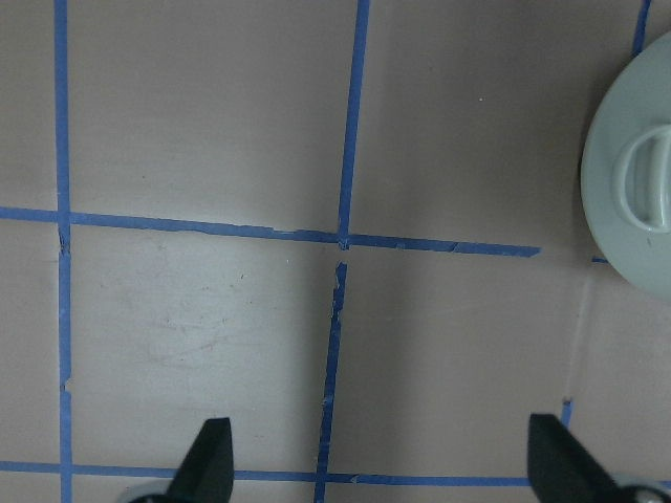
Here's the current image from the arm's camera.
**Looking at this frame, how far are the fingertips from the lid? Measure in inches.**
10.7 inches

